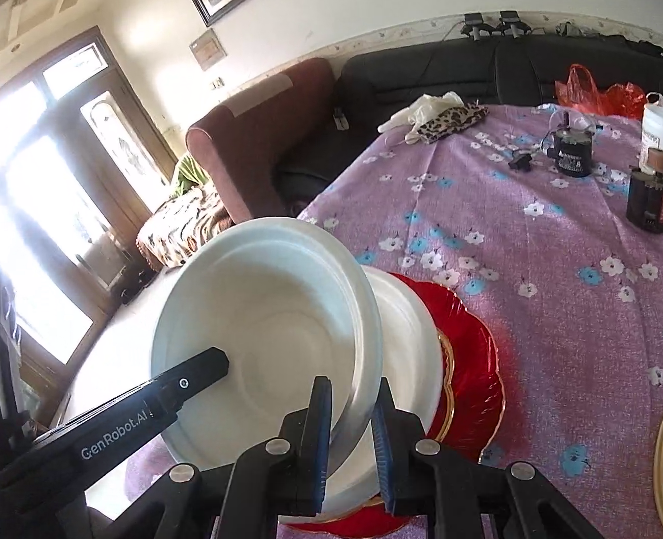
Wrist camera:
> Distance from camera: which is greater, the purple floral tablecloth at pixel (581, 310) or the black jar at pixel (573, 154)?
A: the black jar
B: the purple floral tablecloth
A
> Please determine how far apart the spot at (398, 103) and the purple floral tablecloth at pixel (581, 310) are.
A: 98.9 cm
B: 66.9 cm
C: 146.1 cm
C
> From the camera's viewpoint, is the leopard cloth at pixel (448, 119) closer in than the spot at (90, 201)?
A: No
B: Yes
B
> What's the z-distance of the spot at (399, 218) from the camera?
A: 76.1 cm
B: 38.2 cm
B
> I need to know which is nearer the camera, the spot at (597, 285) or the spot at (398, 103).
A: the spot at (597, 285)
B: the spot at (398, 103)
A
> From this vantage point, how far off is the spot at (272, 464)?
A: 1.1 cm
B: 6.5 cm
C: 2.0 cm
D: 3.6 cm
B
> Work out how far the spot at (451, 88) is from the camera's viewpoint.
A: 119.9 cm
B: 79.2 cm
A
